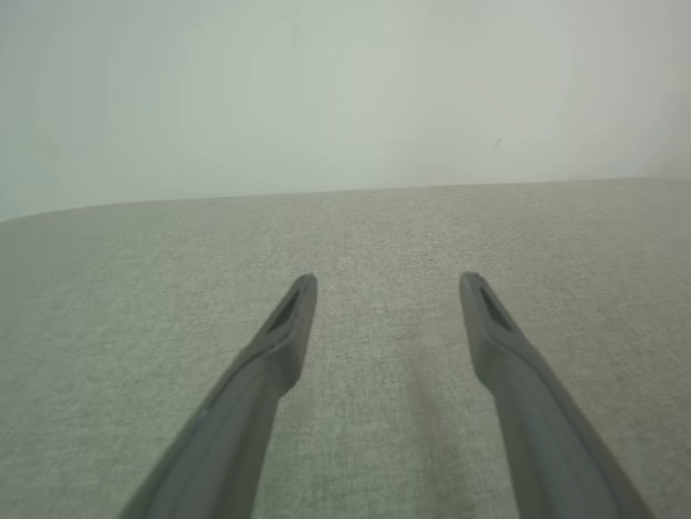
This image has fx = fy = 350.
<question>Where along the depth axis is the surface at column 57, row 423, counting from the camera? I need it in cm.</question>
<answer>14.5 centimetres</answer>
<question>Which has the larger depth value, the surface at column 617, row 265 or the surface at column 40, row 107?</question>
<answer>the surface at column 40, row 107</answer>
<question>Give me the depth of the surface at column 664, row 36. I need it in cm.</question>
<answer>42.3 centimetres</answer>
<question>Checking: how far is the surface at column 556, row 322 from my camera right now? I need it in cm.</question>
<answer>16.7 centimetres</answer>
